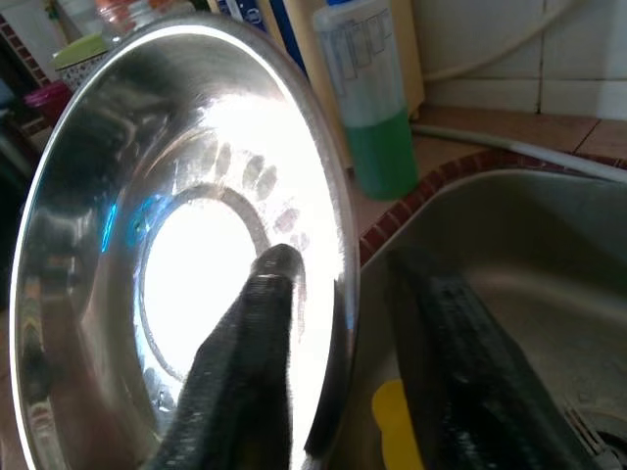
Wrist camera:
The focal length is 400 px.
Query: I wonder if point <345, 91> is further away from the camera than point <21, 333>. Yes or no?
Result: Yes.
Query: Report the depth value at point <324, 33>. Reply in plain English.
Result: The picture puts point <324, 33> at a depth of 30.3 centimetres.
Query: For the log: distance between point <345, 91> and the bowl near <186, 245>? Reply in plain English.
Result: The distance from point <345, 91> to the bowl near <186, 245> is 20.8 centimetres.
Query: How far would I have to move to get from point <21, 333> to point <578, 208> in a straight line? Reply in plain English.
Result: From point <21, 333> to point <578, 208> it is 41.3 centimetres.
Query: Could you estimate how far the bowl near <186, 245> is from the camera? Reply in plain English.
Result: The z-distance from the camera to the bowl near <186, 245> is 17.7 centimetres.
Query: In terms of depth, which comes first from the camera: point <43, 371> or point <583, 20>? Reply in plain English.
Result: Of point <43, 371> and point <583, 20>, nearest the camera position is point <43, 371>.
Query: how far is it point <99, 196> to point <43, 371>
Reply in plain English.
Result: The distance of point <99, 196> from point <43, 371> is about 8.2 centimetres.
